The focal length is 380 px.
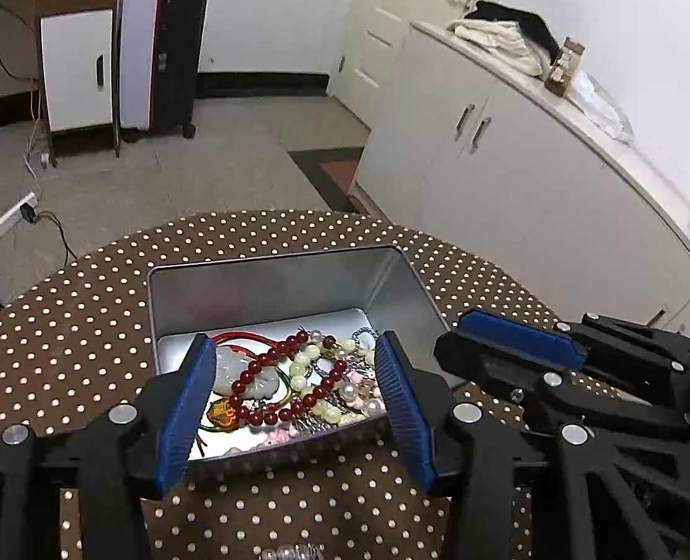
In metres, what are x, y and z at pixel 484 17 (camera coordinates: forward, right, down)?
(1.042, 0.523, -0.888)

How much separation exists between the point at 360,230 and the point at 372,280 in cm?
9.4

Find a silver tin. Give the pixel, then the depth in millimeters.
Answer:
(275, 290), 211 millimeters

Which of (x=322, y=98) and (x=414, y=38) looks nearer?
(x=414, y=38)

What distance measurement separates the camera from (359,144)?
1.90 m

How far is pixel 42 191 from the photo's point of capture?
3.431 ft

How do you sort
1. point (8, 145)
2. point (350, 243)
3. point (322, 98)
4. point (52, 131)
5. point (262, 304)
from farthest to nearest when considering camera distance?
point (322, 98), point (8, 145), point (52, 131), point (350, 243), point (262, 304)

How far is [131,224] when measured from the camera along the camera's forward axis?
1.11 m

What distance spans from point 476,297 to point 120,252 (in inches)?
11.14

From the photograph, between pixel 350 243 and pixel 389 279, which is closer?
pixel 389 279

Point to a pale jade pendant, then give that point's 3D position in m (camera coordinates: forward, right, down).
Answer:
(231, 375), at (0.204, -0.063, 0.055)

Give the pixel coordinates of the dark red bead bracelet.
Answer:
(287, 388)

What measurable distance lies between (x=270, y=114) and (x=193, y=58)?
66.7cm

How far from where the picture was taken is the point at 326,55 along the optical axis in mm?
2096

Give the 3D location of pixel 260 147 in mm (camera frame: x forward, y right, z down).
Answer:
(1614, -373, -593)

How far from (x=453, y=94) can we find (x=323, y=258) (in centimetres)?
103.0

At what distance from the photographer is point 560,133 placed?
786 millimetres

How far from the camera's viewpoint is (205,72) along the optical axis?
1772 millimetres

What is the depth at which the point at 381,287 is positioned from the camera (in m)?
0.24

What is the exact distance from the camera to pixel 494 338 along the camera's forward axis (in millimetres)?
156
